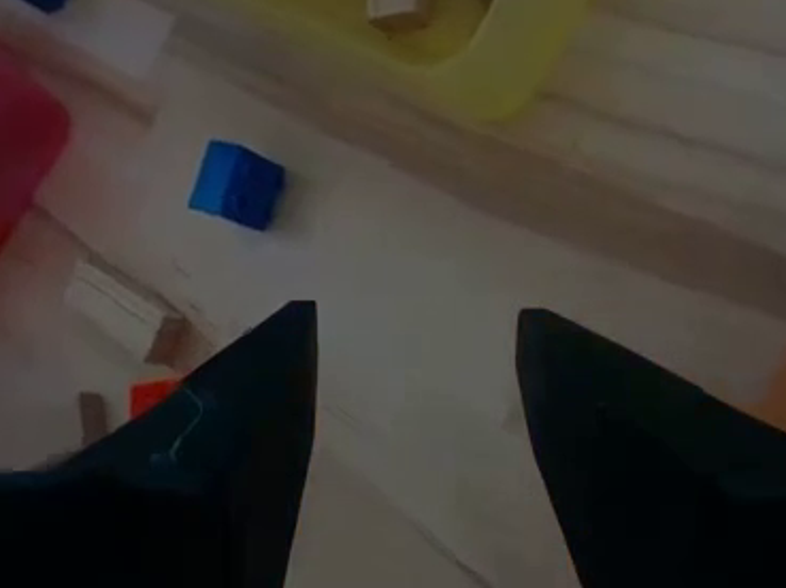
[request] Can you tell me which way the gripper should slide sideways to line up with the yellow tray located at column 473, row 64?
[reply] Right.
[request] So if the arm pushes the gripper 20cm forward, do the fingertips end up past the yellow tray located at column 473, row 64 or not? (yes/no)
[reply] Yes.
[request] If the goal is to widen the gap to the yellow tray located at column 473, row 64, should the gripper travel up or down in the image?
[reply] Down.
